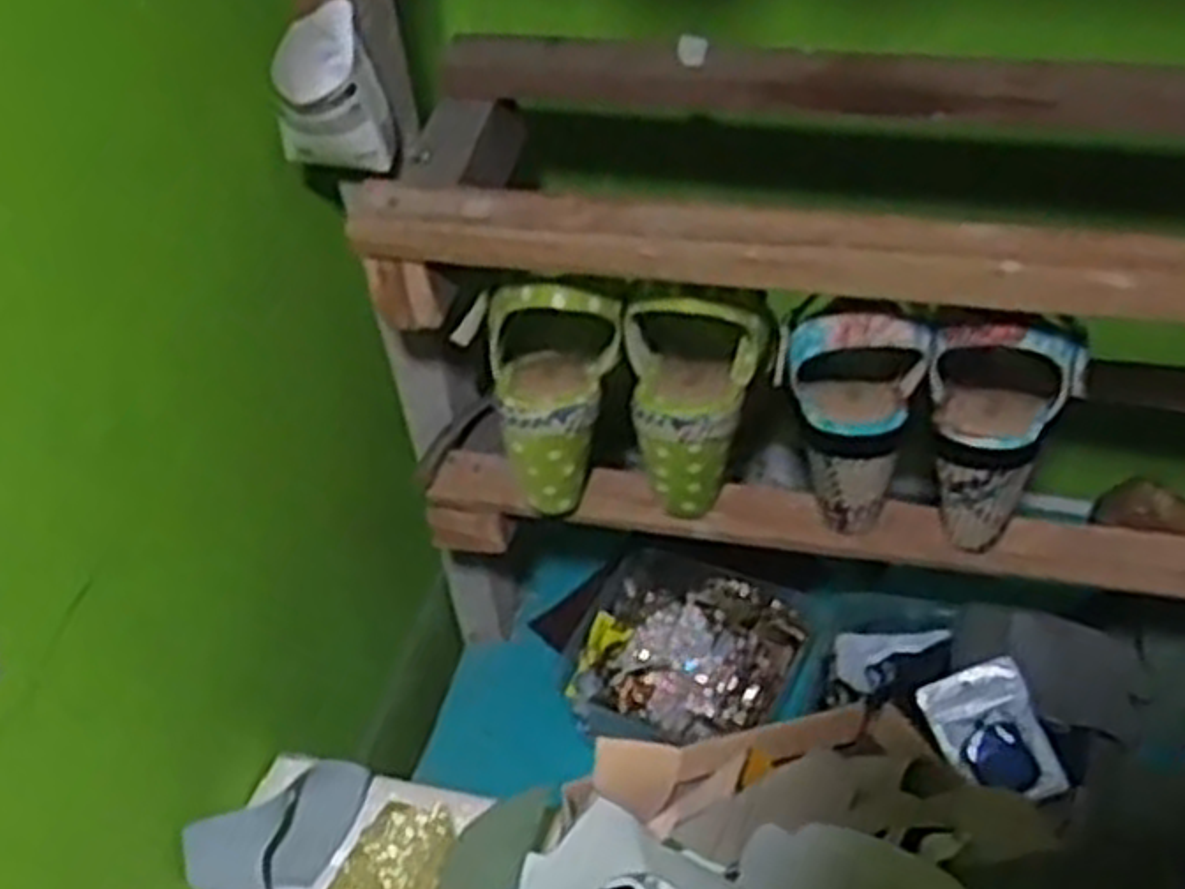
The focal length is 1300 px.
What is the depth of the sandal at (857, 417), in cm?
74.2
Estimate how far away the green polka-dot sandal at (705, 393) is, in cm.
75.9
